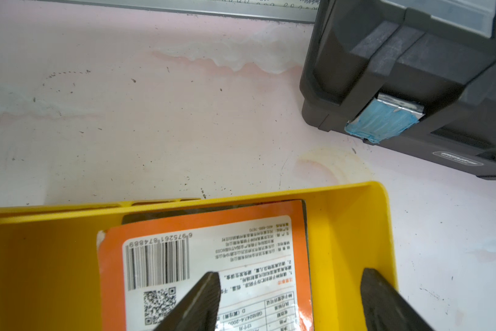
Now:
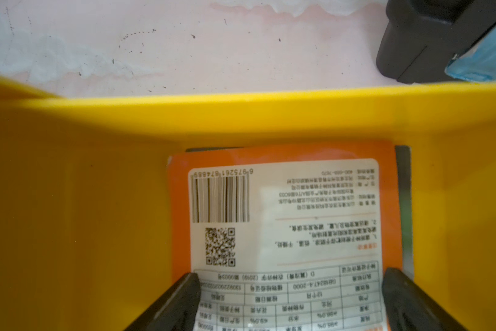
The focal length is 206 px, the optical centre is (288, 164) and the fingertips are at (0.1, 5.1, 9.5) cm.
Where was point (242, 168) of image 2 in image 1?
[182, 233]
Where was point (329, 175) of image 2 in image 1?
[255, 231]
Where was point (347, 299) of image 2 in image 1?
[271, 325]
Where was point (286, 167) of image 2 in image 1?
[221, 228]
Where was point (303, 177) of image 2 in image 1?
[235, 235]
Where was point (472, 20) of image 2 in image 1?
[349, 105]
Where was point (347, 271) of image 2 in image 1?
[271, 303]
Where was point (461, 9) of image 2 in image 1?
[343, 97]
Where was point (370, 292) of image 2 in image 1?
[288, 316]
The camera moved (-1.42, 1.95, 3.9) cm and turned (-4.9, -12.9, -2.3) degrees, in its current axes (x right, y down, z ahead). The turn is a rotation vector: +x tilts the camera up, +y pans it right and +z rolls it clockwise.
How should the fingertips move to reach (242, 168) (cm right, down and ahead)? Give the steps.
Same point in image 1: (182, 233)
Lens distortion: small, but non-square pixels can throw off triangulation
Depth by eye ≈ 9.6 cm
Right of the camera = (x - centre x) × depth / focal length = (242 - 288) × 9.6 / 206 = -2.1 cm
Down from the camera = (y - centre y) × depth / focal length = (168 - 164) × 9.6 / 206 = 0.2 cm
From the fingertips = (right, down, depth) - fingertips = (-2.1, 0.2, 9.6) - (0.1, 5.1, 9.5) = (-2.2, -4.9, 0.1) cm
Would the fingertips close on that exact spot? no
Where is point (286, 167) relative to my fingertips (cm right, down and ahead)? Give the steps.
Same point in image 1: (221, 228)
Lens distortion: small, but non-square pixels can throw off triangulation
Depth by eye ≈ 9.6 cm
Right of the camera = (x - centre x) × depth / focal length = (286 - 288) × 9.6 / 206 = -0.1 cm
Down from the camera = (y - centre y) × depth / focal length = (167 - 164) × 9.6 / 206 = 0.1 cm
From the fingertips = (right, down, depth) - fingertips = (-0.1, 0.1, 9.6) - (0.1, 5.1, 9.5) = (-0.2, -5.0, 0.1) cm
Would the fingertips close on that exact spot? no
